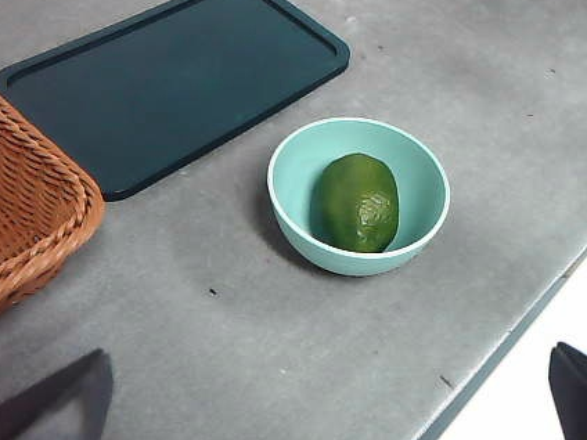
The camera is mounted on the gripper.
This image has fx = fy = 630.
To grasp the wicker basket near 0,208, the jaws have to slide left.
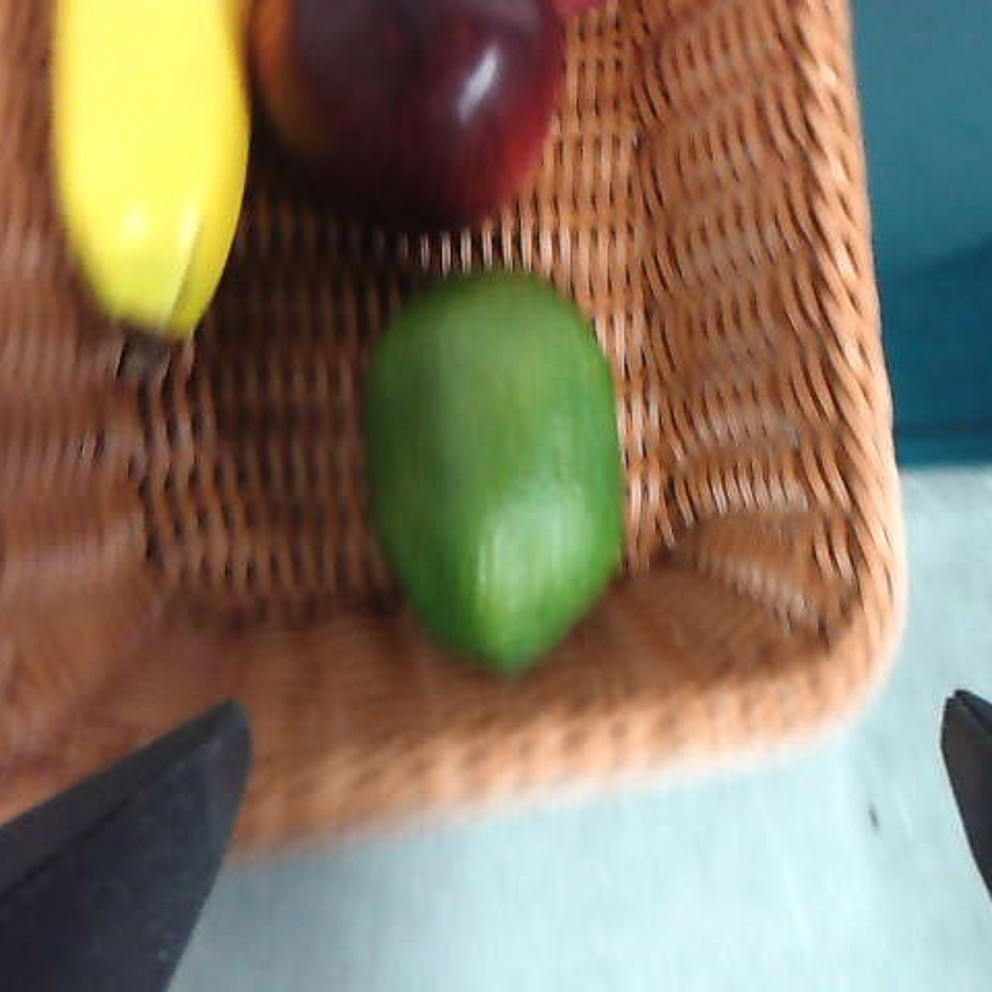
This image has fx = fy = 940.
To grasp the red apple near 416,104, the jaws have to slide left.
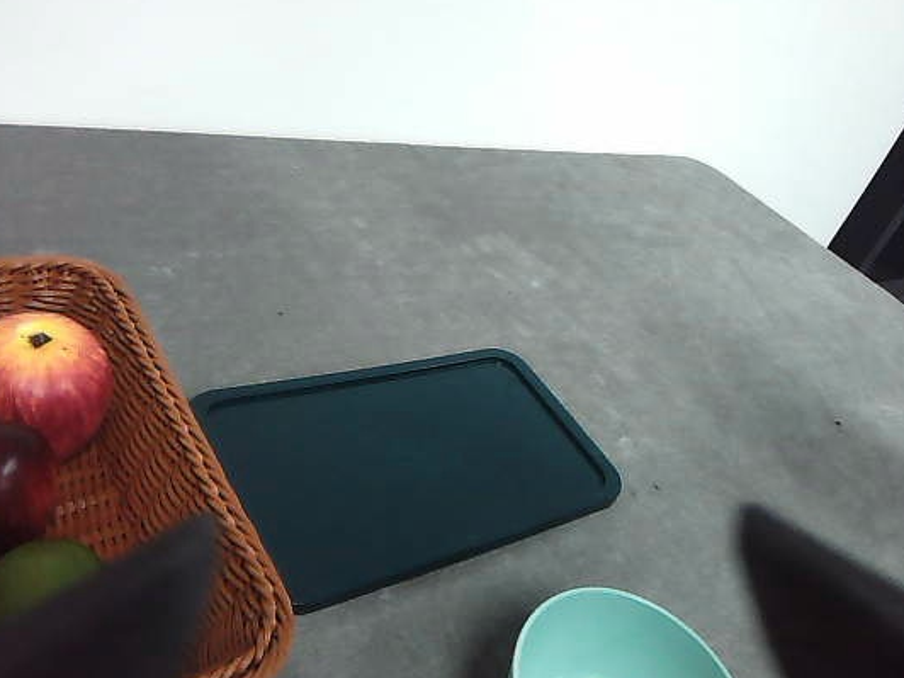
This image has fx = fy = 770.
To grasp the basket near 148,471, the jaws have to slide left.
